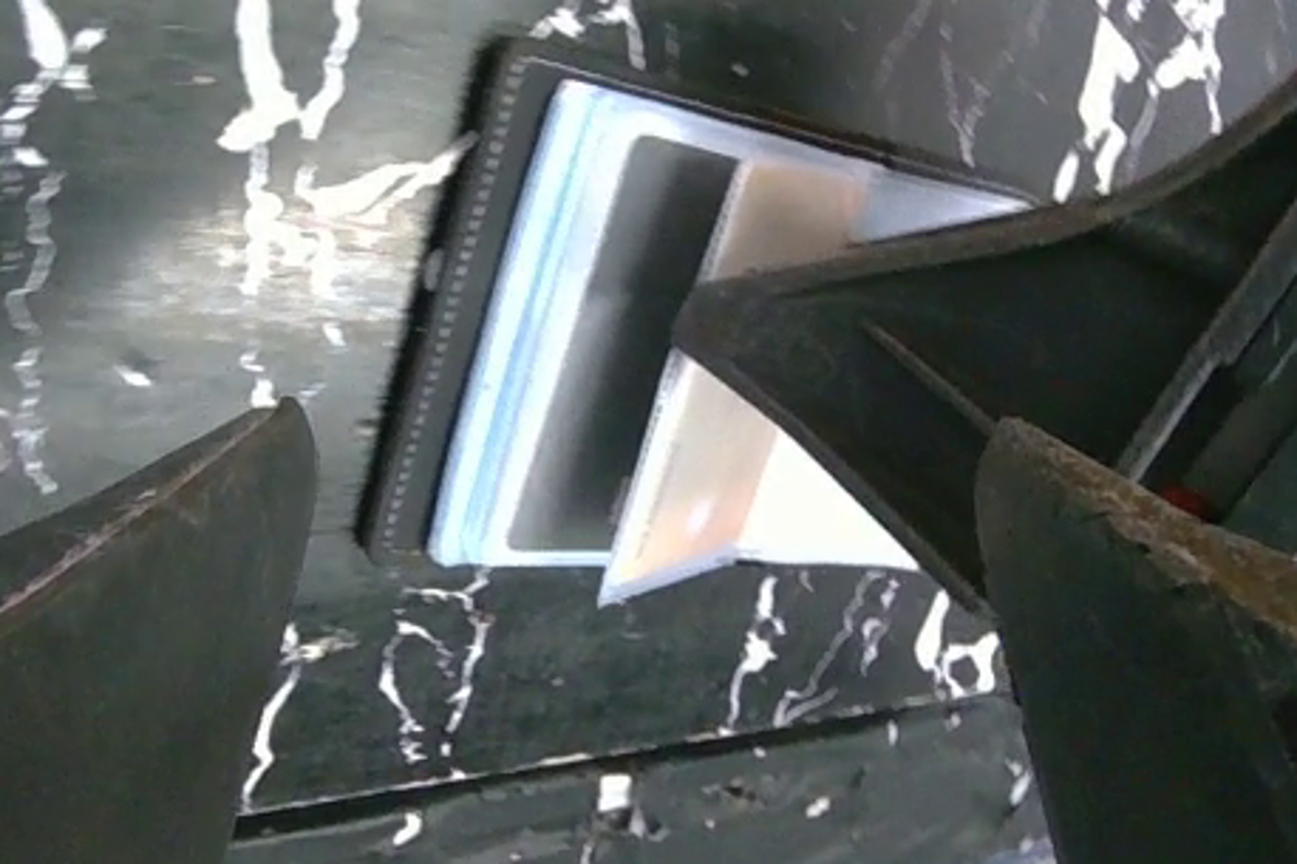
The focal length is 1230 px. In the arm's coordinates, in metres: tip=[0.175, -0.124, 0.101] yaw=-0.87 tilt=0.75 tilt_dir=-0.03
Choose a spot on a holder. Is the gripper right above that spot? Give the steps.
Holder: pixel (525, 296)
Going straight down, the gripper lands at: (380, 231)
Gap right in the image ≈ 0.025 m
Gap up in the image ≈ -0.016 m
Image right, in the arm's axes = (cos(yaw), sin(yaw)) = (cos(-0.87), sin(-0.87)) = (0.645, -0.764)
Image up, in the arm's axes = (-sin(yaw), cos(yaw)) = (0.764, 0.645)
Move = gap right × image right + gap up × image up = 0.025 × (0.645, -0.764) + (-0.016) × (0.764, 0.645) = (0.004, -0.029) m
Target = tip + move = (0.175, -0.124) + (0.004, -0.029) = (0.179, -0.153) m
Distance to move = √(0.004² + (-0.029)²) = 0.029 m
Lined up (within 0.02 m)? 0.029 ≥ 0.02, so no
